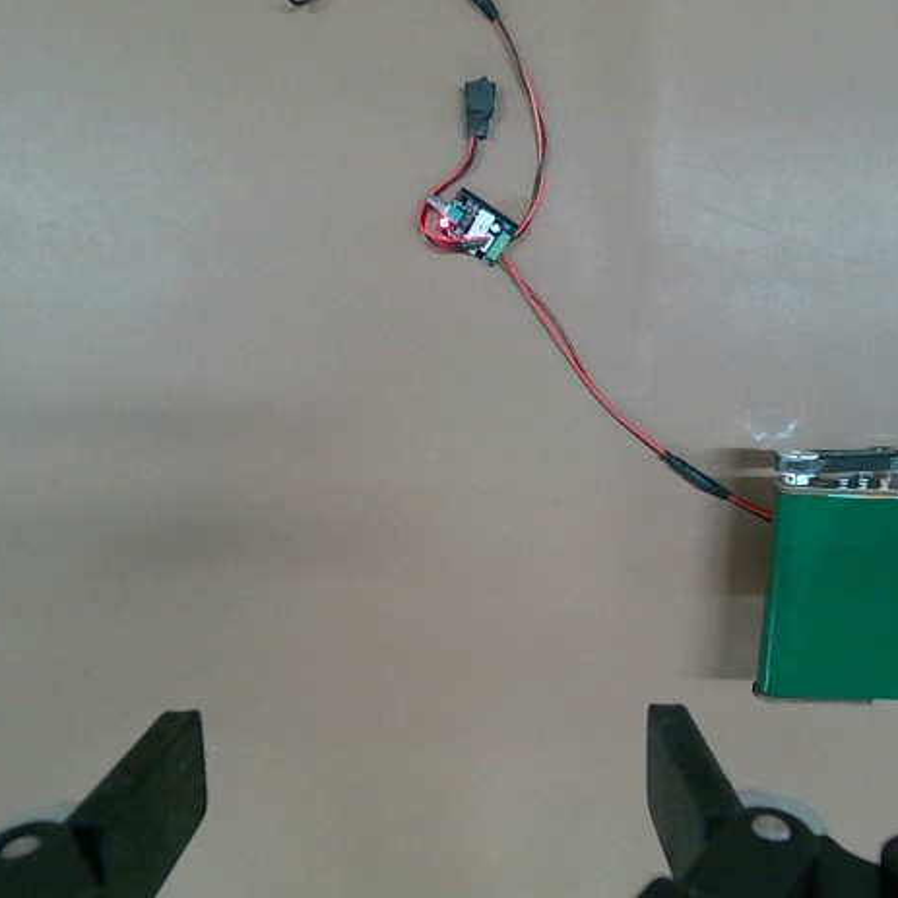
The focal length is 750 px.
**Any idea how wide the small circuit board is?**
1.3 inches

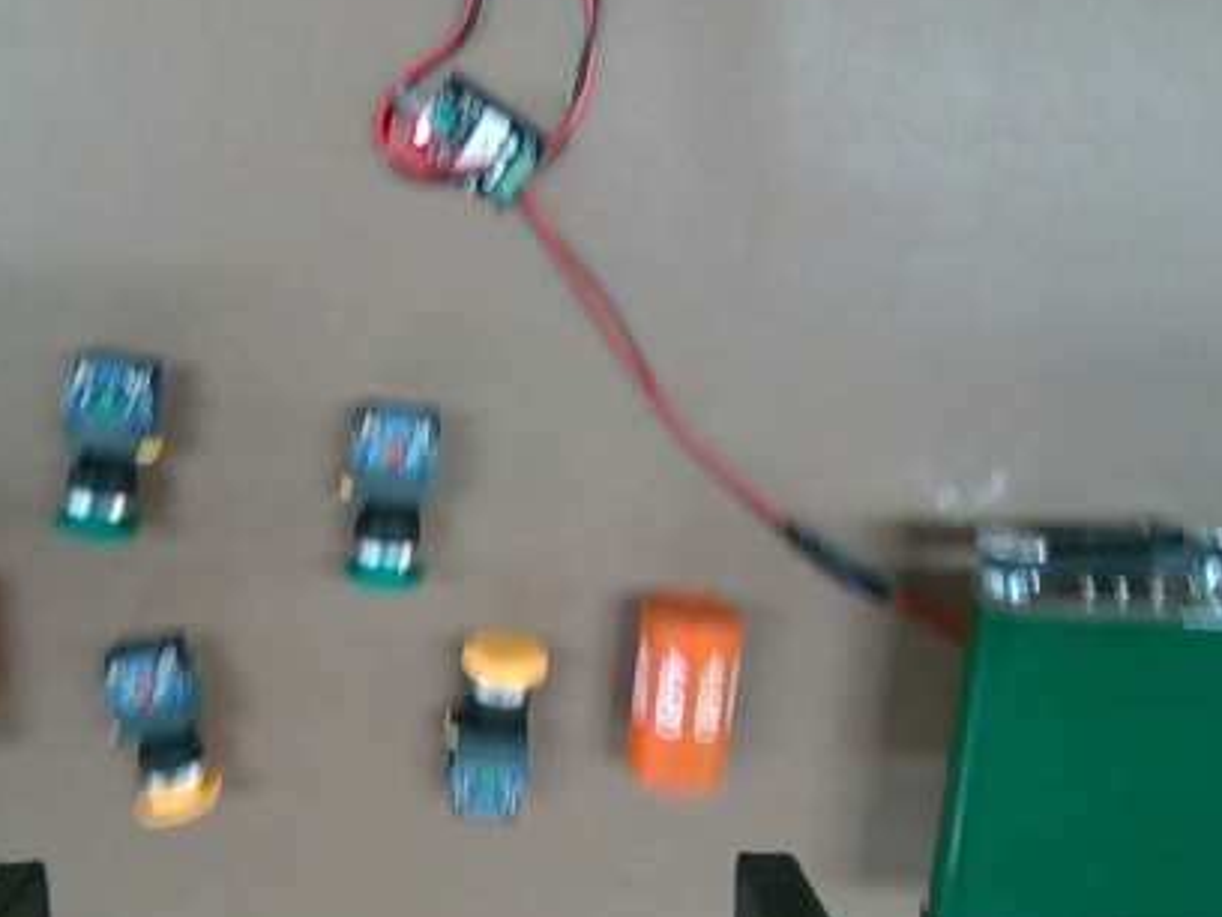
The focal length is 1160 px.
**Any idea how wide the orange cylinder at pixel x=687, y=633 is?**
1.7 inches

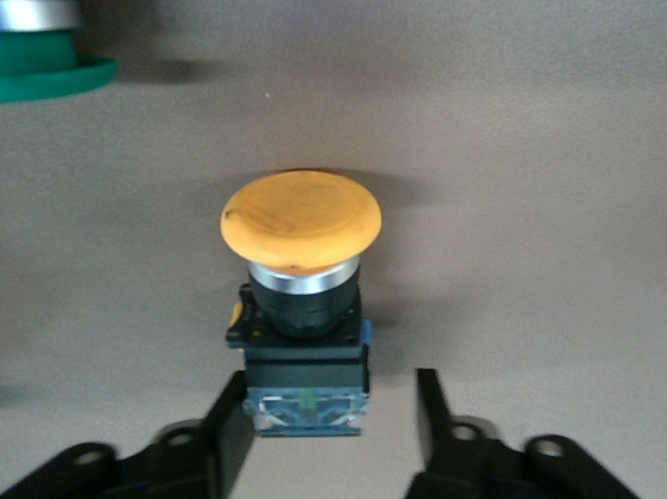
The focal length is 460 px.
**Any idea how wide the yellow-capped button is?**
1.5 inches

